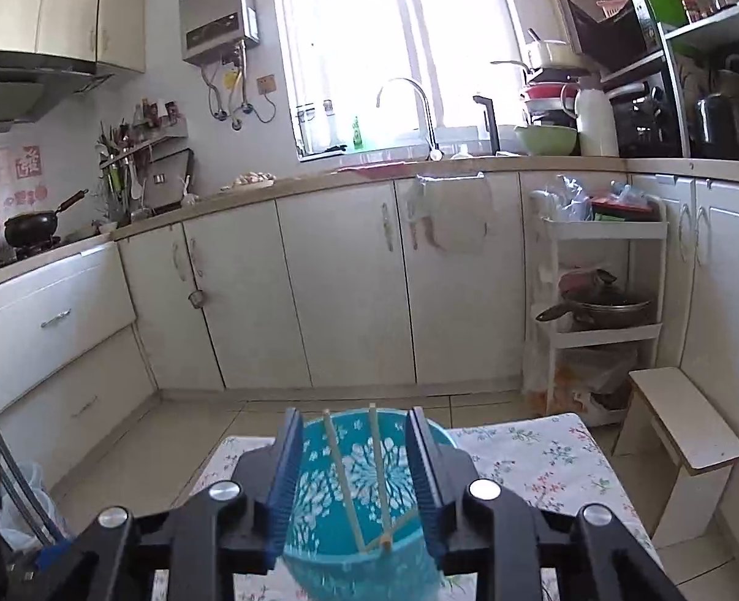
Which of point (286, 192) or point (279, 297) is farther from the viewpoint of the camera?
point (279, 297)

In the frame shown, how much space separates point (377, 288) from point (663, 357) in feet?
2.927

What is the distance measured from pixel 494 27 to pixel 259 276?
60.32 inches

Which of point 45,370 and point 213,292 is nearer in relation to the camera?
point 45,370

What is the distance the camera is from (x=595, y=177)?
950 mm

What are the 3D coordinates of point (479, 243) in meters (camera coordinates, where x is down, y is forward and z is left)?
(-0.154, 0.972, -0.294)

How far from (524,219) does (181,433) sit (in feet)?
4.536

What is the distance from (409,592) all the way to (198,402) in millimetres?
1466

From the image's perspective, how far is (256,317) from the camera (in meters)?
1.250

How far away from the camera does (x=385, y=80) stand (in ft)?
4.879

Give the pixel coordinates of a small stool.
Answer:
(681, 433)

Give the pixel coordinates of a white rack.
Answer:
(595, 310)

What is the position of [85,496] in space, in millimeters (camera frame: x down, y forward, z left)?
(636, 859, 948)

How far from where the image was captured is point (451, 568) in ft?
0.202

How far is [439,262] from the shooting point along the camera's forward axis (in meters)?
1.104

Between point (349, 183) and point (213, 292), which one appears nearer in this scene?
point (349, 183)

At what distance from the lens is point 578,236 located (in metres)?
0.784

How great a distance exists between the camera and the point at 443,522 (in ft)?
0.232

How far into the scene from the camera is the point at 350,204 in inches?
42.97
